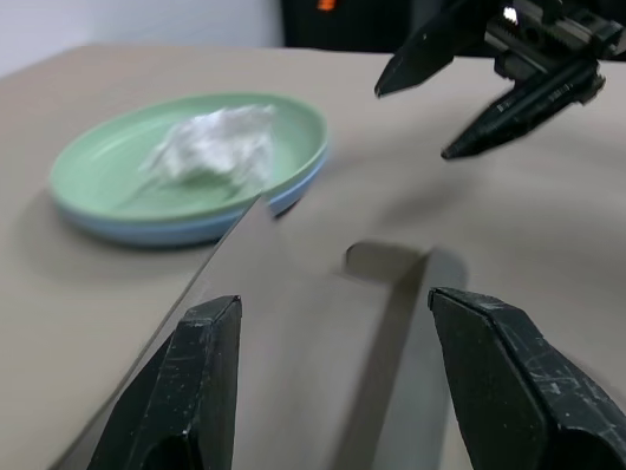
When you look at this picture and think about how far things are from the camera, which would you say is nearer, point (245,168) or the light blue plate at pixel (167,230)? Tell me briefly.
The light blue plate at pixel (167,230), I think.
Kindly provide the distance between point (460,337) and the light blue plate at pixel (167,230). Tell me briefly.
Approximately 19.8cm.
How far away from the viewer does point (300,413) sit? Tell me briefly.
Estimated at 18.1cm.
From point (388,211), how far is point (499,344)? Tell me briefly.
approx 23.3cm
Report the point-to-point distance between point (305,154) and point (199,319). Answer in a sentence.
It's about 25.7cm.
How far is point (388,211) beyond point (460,337) as seen from the camera? Tell me briefly.
Close to 21.5cm.
Guess how far point (305,154) is from the lens. Tell me briefly.
Looks like 32.7cm.
What's the depth of point (199,319) in this frame? Tell me briefly.
Depth: 8.0cm.
